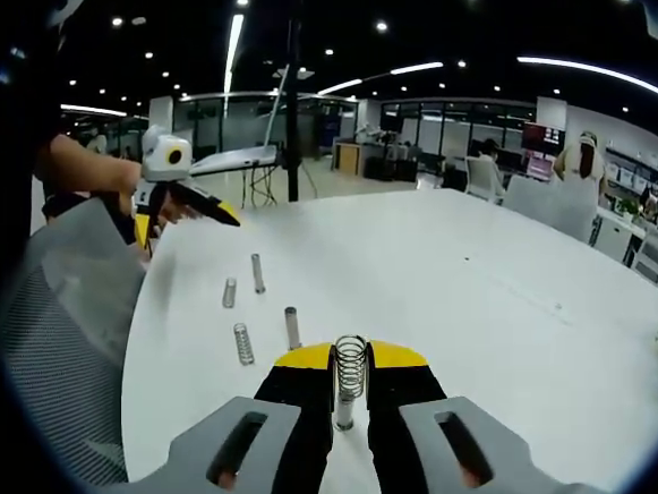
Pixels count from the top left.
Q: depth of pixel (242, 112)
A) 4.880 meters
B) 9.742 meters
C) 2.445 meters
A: A
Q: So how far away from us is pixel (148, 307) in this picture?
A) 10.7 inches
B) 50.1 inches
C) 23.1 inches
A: A
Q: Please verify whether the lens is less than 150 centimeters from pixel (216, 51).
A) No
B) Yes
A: A
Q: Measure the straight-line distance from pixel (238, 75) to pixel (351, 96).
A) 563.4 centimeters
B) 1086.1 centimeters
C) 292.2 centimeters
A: C
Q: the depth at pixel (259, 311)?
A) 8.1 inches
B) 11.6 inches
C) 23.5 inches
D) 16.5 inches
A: B
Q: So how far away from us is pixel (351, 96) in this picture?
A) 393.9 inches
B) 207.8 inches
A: B
